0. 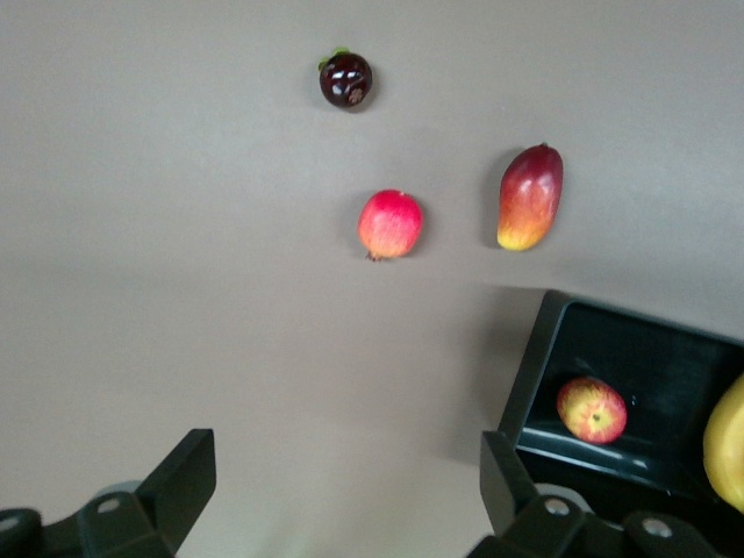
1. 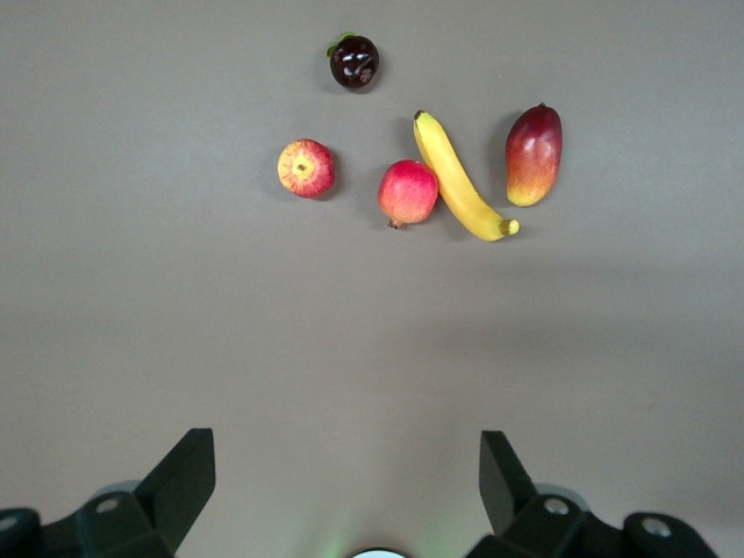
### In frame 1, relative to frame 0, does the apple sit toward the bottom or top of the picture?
top

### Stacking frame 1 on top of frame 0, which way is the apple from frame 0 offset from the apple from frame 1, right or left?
right

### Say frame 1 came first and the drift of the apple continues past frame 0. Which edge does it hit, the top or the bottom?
the bottom

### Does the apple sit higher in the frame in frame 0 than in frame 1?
no

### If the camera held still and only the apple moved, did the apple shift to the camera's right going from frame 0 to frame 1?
no

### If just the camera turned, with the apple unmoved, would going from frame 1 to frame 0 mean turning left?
yes

